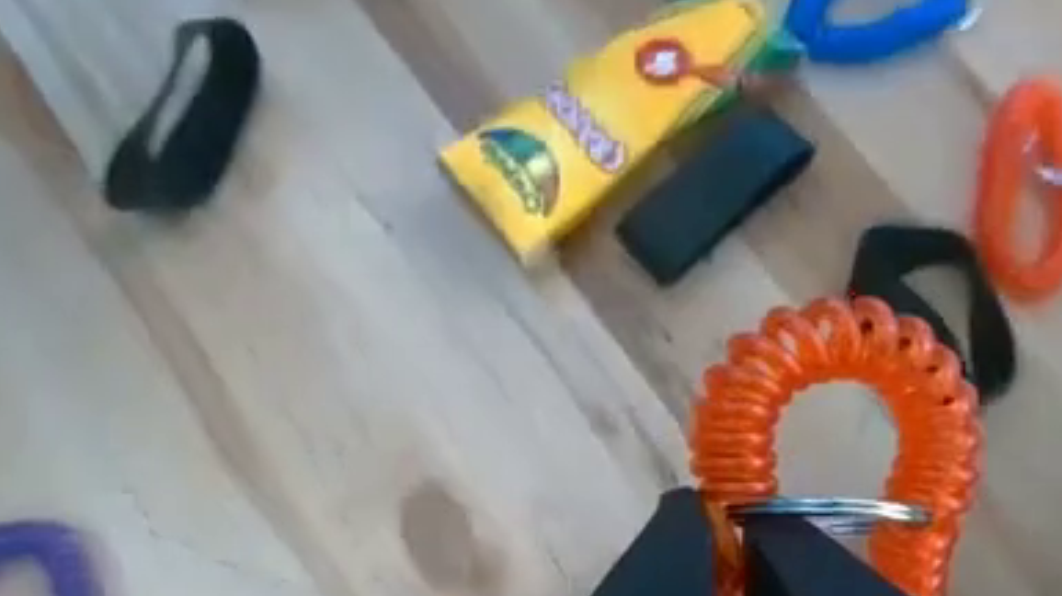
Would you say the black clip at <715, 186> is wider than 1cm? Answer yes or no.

Yes

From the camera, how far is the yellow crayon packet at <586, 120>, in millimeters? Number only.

231

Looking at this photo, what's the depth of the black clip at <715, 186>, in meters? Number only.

0.230

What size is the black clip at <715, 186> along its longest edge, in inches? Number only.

2.2

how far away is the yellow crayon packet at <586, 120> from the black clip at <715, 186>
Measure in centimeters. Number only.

3.8

